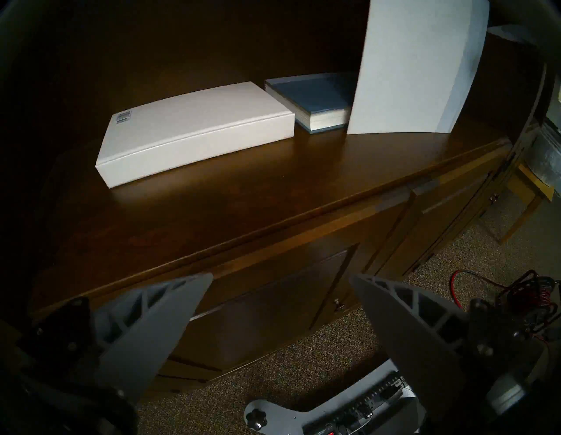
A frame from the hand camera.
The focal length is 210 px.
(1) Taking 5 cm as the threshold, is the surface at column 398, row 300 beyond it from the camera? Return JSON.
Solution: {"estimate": true}
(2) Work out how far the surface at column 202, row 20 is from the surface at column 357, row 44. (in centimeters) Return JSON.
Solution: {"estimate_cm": 30.3}
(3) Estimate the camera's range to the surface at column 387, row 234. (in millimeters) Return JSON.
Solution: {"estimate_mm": 295}
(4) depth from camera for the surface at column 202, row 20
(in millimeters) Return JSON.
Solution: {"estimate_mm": 252}
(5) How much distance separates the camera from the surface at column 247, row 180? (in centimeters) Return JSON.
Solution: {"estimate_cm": 22.7}
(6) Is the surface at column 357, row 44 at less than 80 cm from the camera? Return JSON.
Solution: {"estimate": true}
